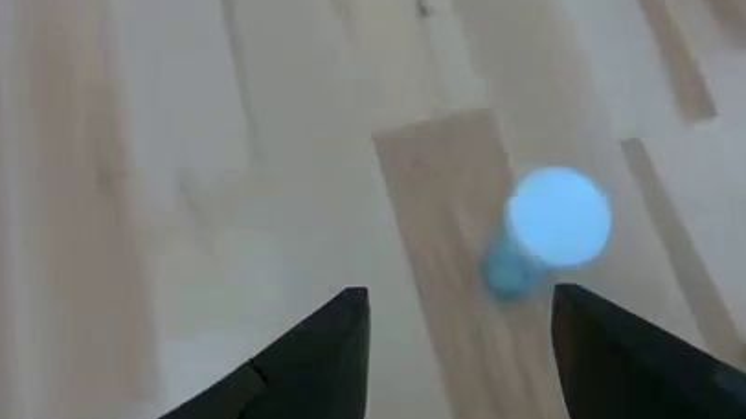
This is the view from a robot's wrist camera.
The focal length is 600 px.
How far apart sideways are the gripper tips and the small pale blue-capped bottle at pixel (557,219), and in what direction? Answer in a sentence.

Measured left/right from the fingertips, the small pale blue-capped bottle at pixel (557,219) sits 29 mm to the right.

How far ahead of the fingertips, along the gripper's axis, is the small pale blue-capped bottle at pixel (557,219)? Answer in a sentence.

The gripper's remaining advance to be level with the small pale blue-capped bottle at pixel (557,219) is 47 mm.

